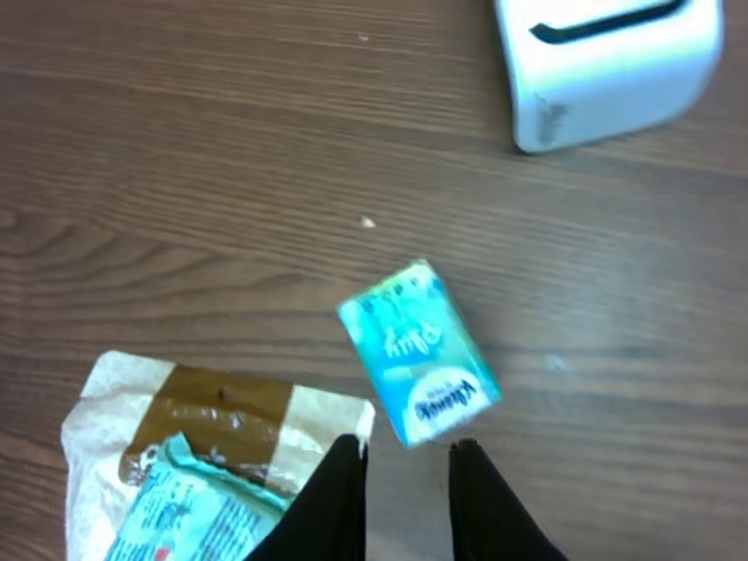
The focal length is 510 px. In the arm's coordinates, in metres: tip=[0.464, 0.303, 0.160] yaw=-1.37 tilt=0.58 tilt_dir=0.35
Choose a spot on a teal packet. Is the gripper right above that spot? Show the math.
Teal packet: pixel (418, 351)
Spot straight below the gripper: (452, 397)
Offset right in the picture: about -0.015 m
Offset up in the picture: about 0.021 m
Picture right, in the arm's axes = (cos(yaw), sin(yaw)) = (cos(-1.37), sin(-1.37)) = (0.199, -0.980)
Picture up, in the arm's axes = (-sin(yaw), cos(yaw)) = (0.980, 0.199)
Move = offset right * picture right + offset up * picture up = -0.015 * (0.199, -0.980) + 0.021 * (0.980, 0.199) = (0.018, 0.019) m
Target = tip + move = (0.464, 0.303) + (0.018, 0.019) = (0.482, 0.322) m
Distance to move = sqrt(0.018^2 + 0.019^2) = 0.026 m
Lined up (within 0.02 m)? 0.026 >= 0.02, so no
